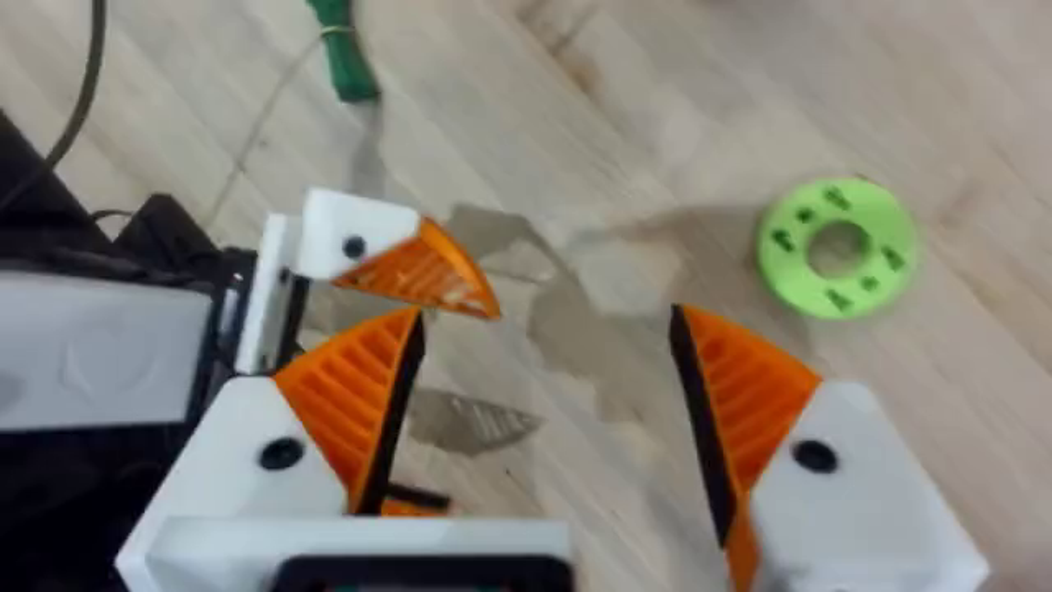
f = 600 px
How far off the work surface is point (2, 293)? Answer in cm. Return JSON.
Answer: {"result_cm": 26.4}
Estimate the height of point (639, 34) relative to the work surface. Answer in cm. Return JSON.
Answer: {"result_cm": 0.0}
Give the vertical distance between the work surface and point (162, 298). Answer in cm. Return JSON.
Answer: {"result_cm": 21.5}
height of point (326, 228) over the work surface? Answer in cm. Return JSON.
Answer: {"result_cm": 17.9}
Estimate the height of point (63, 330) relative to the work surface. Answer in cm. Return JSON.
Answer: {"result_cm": 24.7}
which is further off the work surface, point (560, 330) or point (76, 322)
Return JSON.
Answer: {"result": "point (76, 322)"}
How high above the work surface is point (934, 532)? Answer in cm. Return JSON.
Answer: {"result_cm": 33.0}
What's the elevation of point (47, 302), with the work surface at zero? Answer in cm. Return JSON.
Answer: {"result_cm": 25.2}
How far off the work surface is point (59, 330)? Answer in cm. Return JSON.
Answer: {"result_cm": 24.8}
